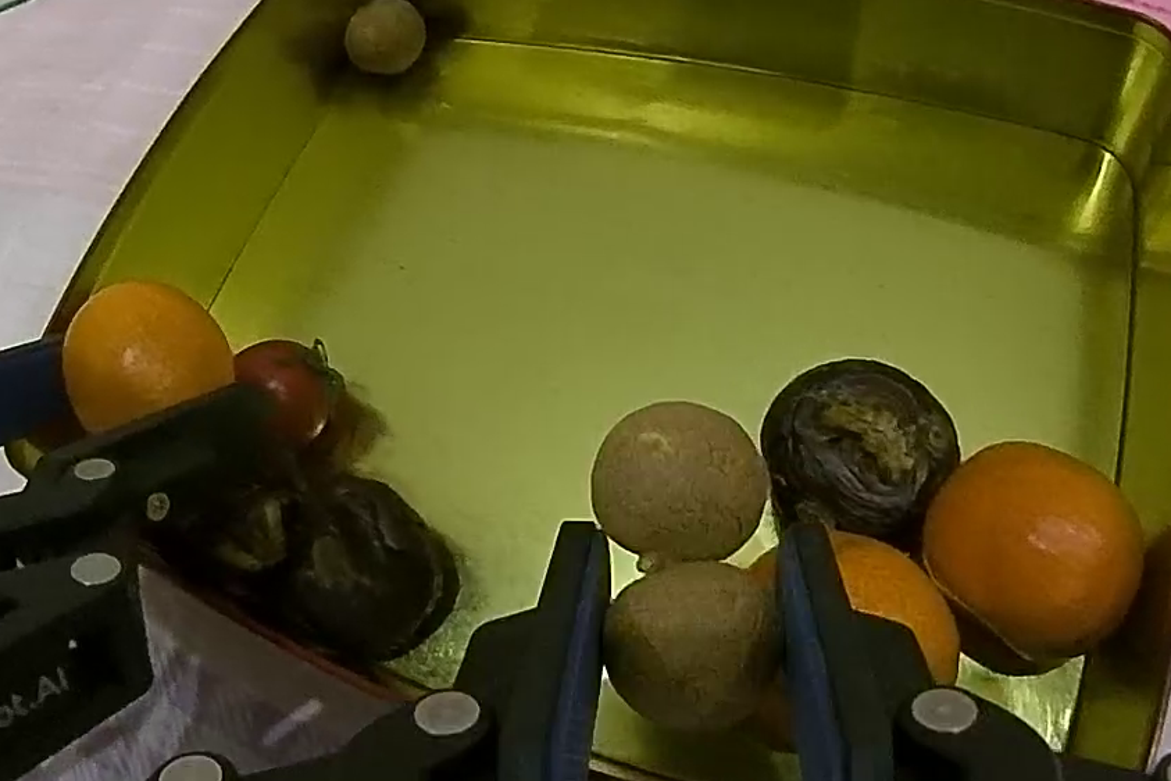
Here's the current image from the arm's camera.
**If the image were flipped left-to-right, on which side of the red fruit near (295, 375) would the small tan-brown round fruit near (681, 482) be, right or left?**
Left.

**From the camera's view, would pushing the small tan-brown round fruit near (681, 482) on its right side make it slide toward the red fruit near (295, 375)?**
Yes.

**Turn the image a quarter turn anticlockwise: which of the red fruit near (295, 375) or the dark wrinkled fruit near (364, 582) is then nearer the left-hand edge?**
The red fruit.

